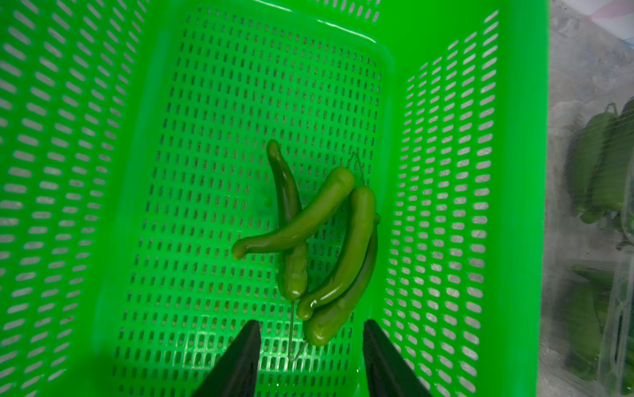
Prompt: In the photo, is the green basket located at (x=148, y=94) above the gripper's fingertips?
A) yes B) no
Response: A) yes

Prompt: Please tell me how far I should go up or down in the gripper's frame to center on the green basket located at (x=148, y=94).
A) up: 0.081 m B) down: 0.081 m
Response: A) up: 0.081 m

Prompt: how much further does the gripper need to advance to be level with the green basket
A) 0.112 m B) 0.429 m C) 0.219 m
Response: A) 0.112 m

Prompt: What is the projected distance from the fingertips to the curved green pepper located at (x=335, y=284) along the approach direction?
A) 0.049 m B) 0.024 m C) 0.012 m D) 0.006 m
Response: A) 0.049 m

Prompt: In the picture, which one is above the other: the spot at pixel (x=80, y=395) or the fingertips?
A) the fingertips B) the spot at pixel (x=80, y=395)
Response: A) the fingertips

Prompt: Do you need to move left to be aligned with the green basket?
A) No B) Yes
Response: B) Yes

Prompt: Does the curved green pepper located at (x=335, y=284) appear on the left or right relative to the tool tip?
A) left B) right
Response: B) right

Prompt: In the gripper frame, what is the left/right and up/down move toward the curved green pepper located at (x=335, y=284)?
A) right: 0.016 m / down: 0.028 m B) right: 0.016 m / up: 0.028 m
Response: A) right: 0.016 m / down: 0.028 m

